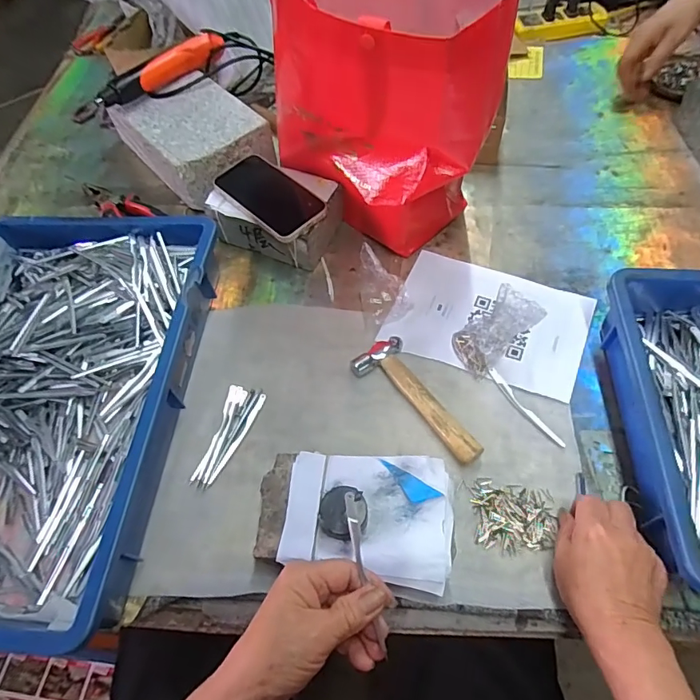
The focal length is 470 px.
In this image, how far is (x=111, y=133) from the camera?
0.746 metres

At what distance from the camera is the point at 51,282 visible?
1.685 feet

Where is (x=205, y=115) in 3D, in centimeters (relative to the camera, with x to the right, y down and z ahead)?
(-19.3, -31.3, 62.2)

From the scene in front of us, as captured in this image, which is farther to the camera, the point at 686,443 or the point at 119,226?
the point at 119,226

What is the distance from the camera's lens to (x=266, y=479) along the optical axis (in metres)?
0.408

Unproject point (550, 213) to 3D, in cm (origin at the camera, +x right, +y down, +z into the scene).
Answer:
(26.2, -17.8, 60.7)

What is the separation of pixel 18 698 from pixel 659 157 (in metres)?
1.082

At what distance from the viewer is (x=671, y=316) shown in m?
0.482

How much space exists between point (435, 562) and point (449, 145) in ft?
1.235

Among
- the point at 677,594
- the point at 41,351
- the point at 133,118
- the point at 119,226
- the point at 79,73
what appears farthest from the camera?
the point at 79,73

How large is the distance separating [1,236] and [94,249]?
11.1 cm

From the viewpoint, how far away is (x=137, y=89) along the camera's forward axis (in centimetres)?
63.0

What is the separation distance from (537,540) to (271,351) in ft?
1.047

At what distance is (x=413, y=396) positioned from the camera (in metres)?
0.471

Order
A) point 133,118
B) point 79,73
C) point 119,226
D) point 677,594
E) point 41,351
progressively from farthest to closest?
point 79,73 → point 133,118 → point 119,226 → point 41,351 → point 677,594

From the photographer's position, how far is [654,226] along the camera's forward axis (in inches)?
22.73

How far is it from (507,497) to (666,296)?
27.3cm

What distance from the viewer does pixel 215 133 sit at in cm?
60.4

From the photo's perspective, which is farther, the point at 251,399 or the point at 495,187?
the point at 495,187

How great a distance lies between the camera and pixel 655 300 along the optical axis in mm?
487

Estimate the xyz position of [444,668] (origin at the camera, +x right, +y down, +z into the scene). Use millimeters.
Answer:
(92, 310, 453)

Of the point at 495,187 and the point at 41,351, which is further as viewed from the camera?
the point at 495,187

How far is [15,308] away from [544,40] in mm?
884
